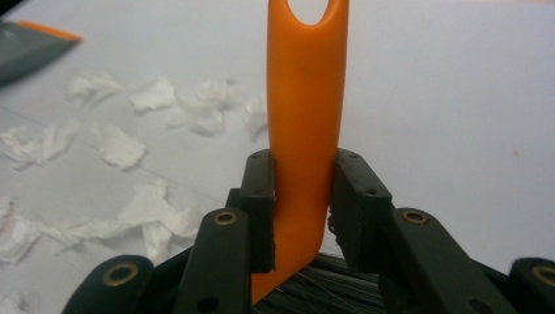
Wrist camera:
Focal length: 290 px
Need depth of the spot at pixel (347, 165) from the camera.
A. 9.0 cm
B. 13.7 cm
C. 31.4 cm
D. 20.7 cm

A. 9.0 cm

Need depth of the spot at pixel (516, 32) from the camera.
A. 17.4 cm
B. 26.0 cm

B. 26.0 cm

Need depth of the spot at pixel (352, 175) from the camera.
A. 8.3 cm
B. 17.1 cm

A. 8.3 cm

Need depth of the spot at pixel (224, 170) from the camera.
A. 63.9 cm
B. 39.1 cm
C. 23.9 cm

C. 23.9 cm

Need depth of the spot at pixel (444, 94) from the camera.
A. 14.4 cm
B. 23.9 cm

B. 23.9 cm

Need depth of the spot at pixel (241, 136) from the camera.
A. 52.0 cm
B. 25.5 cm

B. 25.5 cm

